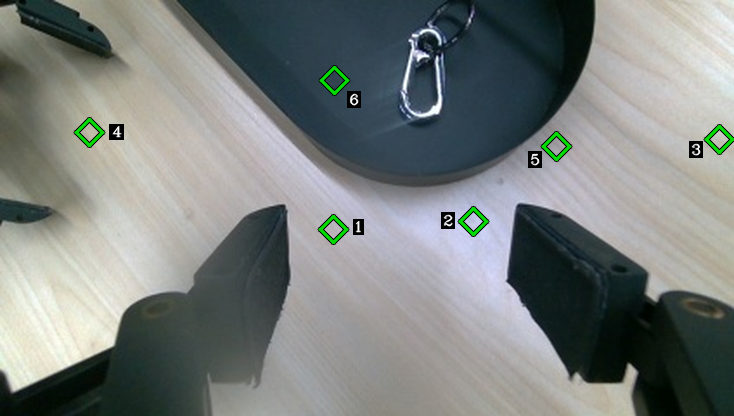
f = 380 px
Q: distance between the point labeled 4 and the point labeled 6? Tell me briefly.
The straight-line distance between the point labeled 4 and the point labeled 6 is 144 mm.
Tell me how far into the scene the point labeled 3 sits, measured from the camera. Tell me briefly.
The distance between the lens and the point labeled 3 is 182 mm.
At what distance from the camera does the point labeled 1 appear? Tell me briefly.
Relative to the camera, the point labeled 1 sits at a depth of 192 mm.
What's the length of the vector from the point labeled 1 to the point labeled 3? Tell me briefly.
From the point labeled 1 to the point labeled 3 it is 194 mm.
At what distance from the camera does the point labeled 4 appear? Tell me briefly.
The point labeled 4 is at a depth of 213 mm.
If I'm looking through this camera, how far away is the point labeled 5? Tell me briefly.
The point labeled 5 has a depth from the camera of 188 mm.
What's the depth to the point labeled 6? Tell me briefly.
The point labeled 6 is at a depth of 201 mm.
